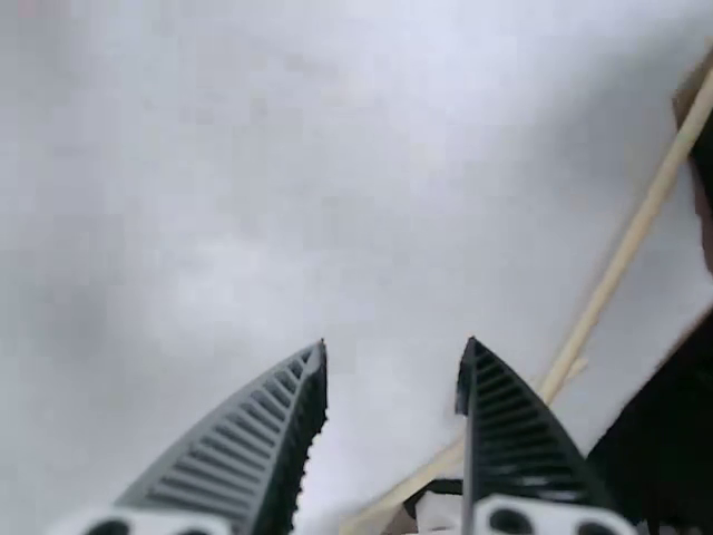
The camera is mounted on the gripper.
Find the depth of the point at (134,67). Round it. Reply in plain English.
Looks like 16 centimetres.

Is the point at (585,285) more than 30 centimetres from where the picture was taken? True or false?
False

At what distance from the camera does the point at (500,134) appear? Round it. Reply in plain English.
The camera is 16 centimetres from the point at (500,134).

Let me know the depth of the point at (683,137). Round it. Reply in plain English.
Roughly 16 centimetres.

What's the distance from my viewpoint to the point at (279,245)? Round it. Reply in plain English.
About 18 centimetres from the camera.

